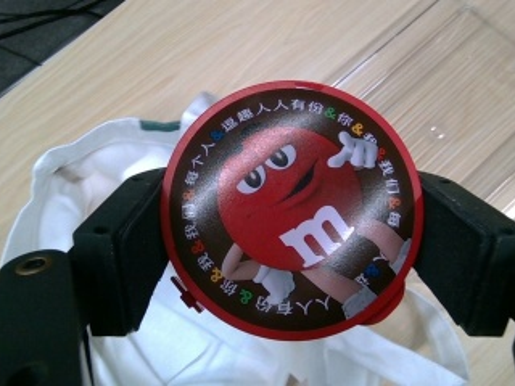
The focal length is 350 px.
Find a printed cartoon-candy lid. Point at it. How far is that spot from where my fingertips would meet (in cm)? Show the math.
Where the fingertips would meet: pixel (295, 199), depth ≈ 11.2 cm
Printed cartoon-candy lid: pixel (293, 201), depth ≈ 7.7 cm
Forward = object depth - fingertip depth = 7.7 - 11.2 = -3.5 cm
Right of the fingertips ≈ -0.3 cm
Down from the fingertips ≈ 0.0 cm
Distance = √(forward² + right² + down²) = √((-3.5)² + (-0.3)² + 0.0²) = 3.5 cm
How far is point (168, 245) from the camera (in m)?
0.079
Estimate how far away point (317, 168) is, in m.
0.077
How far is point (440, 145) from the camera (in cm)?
33.0
